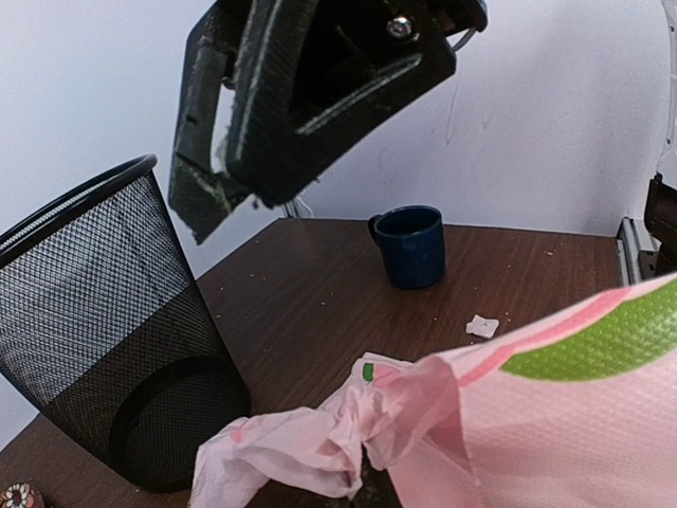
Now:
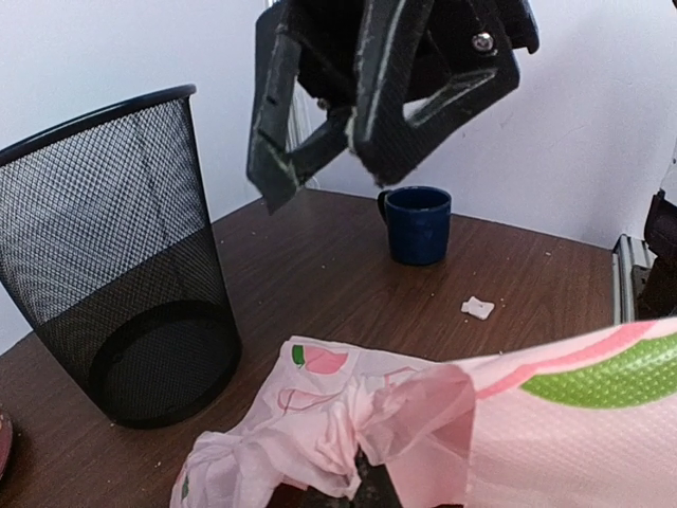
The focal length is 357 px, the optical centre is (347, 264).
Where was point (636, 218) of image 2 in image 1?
[636, 200]
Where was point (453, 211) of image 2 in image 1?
[446, 223]
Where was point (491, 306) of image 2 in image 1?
[496, 323]
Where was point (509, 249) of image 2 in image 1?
[509, 255]
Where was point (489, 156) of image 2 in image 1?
[476, 159]
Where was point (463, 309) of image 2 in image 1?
[468, 330]
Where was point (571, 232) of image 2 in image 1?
[571, 225]
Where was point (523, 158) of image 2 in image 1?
[510, 156]
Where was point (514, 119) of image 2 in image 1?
[495, 118]
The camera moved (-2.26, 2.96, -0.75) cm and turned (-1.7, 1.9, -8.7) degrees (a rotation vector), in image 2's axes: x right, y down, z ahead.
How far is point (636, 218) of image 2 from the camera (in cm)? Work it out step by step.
In image 1: (636, 200)
Lens distortion: too large to triangulate
Estimated depth ≈ 47.2 cm
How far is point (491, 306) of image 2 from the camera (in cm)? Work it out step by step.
In image 1: (496, 323)
Lens distortion: too large to triangulate
Estimated depth ≈ 39.0 cm
